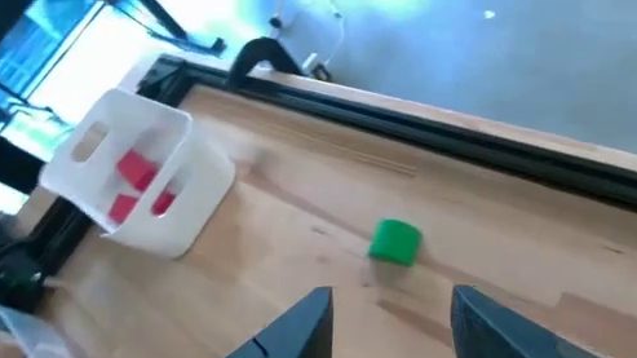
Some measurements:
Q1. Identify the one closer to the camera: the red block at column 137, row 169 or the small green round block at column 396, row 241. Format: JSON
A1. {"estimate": "small green round block"}

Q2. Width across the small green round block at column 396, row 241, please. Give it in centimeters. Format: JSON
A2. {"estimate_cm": 3.6}

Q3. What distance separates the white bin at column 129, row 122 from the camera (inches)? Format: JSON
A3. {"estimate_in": 20.4}

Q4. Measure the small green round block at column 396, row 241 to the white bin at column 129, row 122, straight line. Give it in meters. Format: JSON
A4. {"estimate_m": 0.392}

